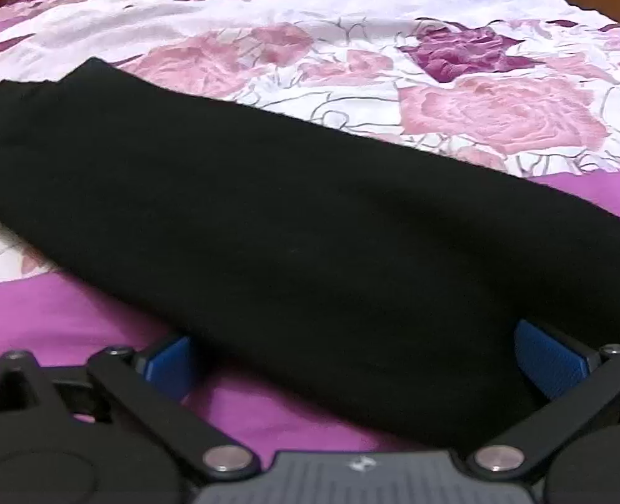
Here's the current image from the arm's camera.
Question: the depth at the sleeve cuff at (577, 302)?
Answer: About 4.8 inches.

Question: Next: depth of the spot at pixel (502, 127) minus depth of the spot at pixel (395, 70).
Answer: About -3.6 inches.

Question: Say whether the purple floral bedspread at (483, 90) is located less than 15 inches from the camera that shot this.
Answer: Yes.

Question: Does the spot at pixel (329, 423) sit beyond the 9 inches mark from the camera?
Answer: No.

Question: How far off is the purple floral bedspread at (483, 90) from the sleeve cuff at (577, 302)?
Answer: About 7.6 inches.

